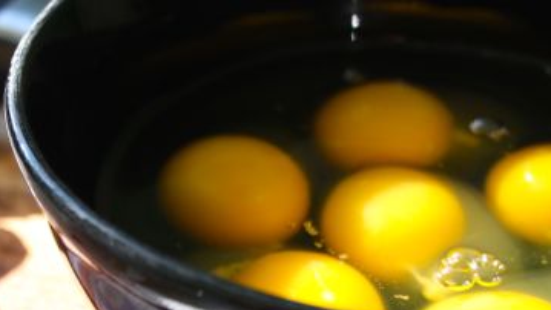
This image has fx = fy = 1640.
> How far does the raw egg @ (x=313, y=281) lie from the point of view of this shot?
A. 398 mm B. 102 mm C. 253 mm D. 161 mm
A
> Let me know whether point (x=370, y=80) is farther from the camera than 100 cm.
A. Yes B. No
B
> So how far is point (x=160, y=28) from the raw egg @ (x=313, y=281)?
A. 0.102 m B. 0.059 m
A
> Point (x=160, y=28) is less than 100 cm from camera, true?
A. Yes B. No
A
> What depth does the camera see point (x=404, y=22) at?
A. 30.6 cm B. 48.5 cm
B
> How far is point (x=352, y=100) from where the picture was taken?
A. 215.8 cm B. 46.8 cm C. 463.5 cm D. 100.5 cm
B
